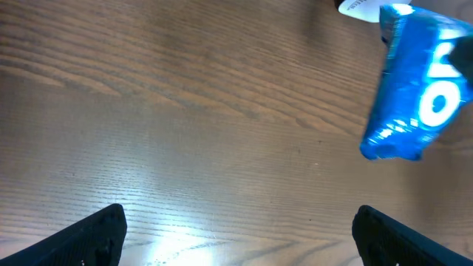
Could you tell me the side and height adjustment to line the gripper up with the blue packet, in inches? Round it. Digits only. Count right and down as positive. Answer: [5, -1]
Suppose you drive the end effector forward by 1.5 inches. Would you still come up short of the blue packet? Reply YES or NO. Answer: YES
